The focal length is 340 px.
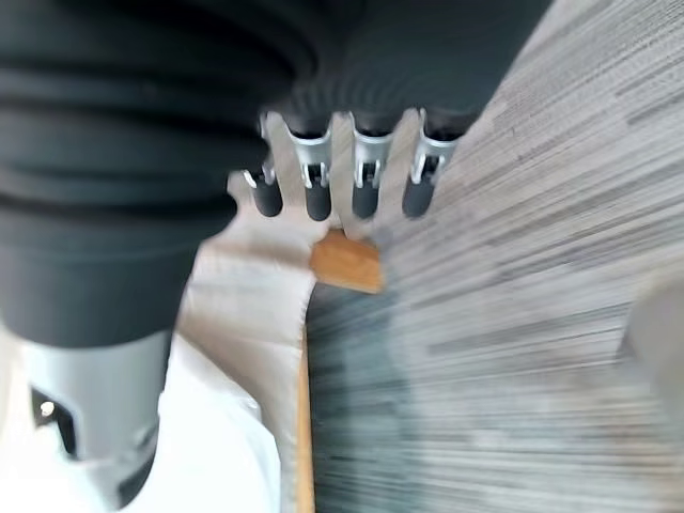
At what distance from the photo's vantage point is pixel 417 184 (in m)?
0.15

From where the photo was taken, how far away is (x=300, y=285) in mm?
637

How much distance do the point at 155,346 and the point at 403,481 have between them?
2.493ft

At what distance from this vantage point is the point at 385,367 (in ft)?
2.51

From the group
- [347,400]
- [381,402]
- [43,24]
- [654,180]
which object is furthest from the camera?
[347,400]

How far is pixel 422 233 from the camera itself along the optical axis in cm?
74.1

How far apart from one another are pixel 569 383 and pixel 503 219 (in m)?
0.29

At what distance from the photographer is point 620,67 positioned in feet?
1.72

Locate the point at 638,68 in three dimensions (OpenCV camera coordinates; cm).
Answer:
(47.9, -31.2, 50.8)

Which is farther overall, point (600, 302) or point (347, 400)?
point (347, 400)

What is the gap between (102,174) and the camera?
0.176ft

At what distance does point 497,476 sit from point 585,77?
0.69 meters

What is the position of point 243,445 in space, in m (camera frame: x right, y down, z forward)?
(-0.113, 0.236, 0.463)

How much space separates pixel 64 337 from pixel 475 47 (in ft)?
0.37

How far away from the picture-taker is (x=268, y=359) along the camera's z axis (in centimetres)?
58.5

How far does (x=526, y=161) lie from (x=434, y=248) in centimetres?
22.3

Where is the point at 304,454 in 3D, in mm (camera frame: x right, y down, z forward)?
(-36, 302, 561)

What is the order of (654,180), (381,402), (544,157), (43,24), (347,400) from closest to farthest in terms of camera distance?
1. (43,24)
2. (654,180)
3. (544,157)
4. (381,402)
5. (347,400)

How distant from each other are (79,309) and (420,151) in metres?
0.12

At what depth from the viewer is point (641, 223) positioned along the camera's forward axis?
485mm

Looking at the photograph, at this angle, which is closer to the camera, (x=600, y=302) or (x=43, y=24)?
(x=43, y=24)

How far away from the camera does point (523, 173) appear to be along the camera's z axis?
61.1 centimetres
